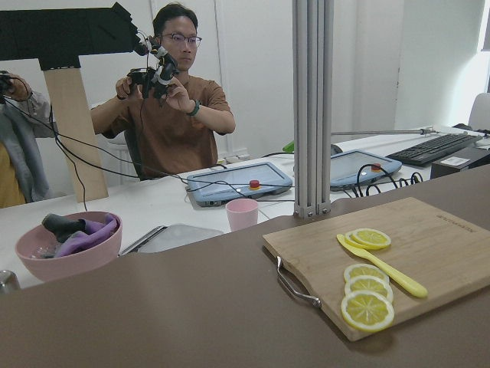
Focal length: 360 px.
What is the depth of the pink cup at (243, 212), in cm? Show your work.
Real span ≈ 6.8 cm
Edges: (227, 216), (257, 210)
Span in the image = √((257 − 227)² + (216 − 210)²) = 31 px
Distance = focal length × real span / span in the image = 360 × 6.8 / 31 = 79.0 cm
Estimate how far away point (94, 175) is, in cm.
110.5
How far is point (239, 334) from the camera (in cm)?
42.0
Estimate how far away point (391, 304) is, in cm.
41.4
